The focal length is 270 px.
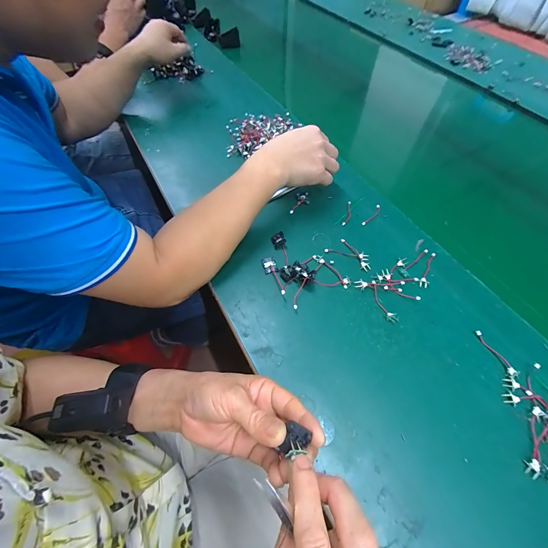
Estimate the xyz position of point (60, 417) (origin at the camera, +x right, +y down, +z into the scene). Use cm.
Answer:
(-19.1, 12.8, 24.0)

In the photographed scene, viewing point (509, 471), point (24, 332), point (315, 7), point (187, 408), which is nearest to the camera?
point (187, 408)

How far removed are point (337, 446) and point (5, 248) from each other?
37.5cm

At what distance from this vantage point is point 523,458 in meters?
0.283

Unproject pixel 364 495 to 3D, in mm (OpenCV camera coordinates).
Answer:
(91, 223, 271)

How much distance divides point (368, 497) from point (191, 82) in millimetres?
940

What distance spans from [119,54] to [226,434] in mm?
768

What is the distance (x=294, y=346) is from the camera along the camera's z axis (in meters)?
0.351

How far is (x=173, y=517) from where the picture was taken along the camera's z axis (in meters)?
0.305

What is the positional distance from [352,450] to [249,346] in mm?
163

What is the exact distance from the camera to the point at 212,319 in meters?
0.889

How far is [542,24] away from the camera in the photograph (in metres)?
1.239

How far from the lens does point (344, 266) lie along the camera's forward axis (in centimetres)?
41.2

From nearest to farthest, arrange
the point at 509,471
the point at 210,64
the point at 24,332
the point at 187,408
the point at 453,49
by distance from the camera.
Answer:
the point at 187,408 < the point at 509,471 < the point at 24,332 < the point at 210,64 < the point at 453,49

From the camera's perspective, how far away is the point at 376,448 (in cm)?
29.2

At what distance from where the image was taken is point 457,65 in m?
0.839

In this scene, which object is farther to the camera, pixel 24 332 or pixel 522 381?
pixel 24 332

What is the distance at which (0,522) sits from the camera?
0.150 metres

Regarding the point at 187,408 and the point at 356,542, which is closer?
the point at 356,542

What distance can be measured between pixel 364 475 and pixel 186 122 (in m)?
0.734

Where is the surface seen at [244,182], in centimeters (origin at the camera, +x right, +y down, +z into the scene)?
(-4.0, -12.4, 36.5)

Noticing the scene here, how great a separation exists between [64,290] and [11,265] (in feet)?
0.167

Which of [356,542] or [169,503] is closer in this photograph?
[356,542]
